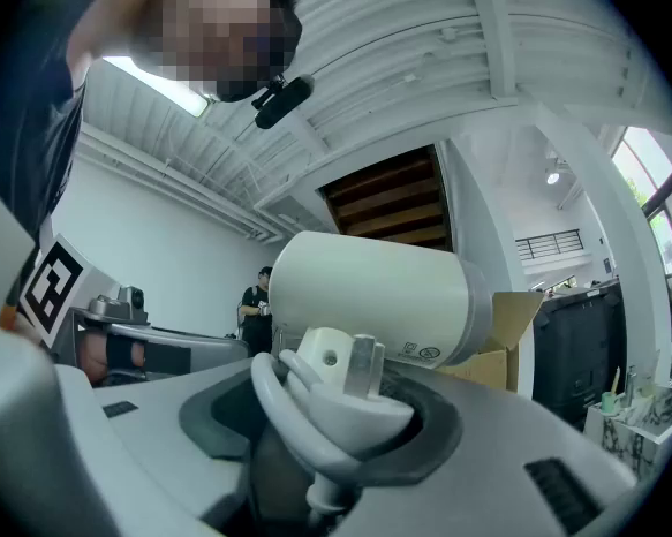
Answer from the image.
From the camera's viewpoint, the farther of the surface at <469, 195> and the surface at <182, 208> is the surface at <182, 208>.
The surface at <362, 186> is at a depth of 178 cm.
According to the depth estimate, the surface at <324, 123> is 131 cm from the camera.
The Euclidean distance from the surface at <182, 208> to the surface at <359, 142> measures 215 cm.
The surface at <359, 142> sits 127 cm from the camera.
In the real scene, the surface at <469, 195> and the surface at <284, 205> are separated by 214 cm, point to point.
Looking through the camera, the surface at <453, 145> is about 112 cm away.
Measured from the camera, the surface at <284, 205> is 230 cm away.
